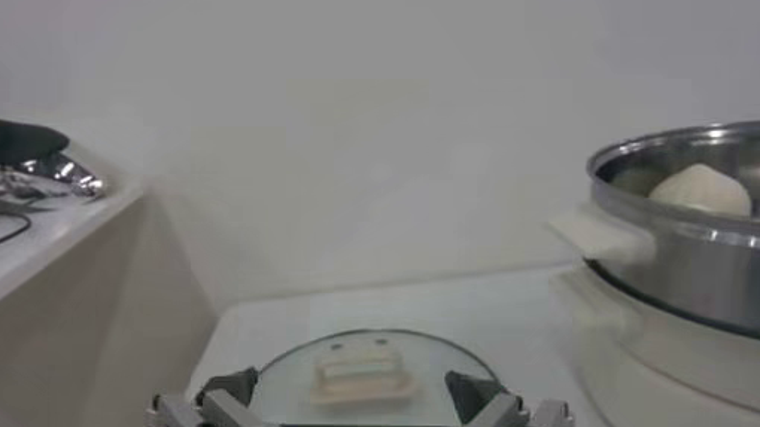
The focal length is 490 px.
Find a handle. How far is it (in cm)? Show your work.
Position in the image: (607, 238)
Edges: (559, 215), (648, 260)
Apparent size = √((648 - 559)² + (260 - 215)²) = 100 px
True size ≈ 7.1 cm
Depth = focal length · true size / apparent size = 490 · 7.1 / 100 = 34.8 cm
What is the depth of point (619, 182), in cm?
44.8
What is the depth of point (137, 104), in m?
0.653
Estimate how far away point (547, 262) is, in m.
0.714
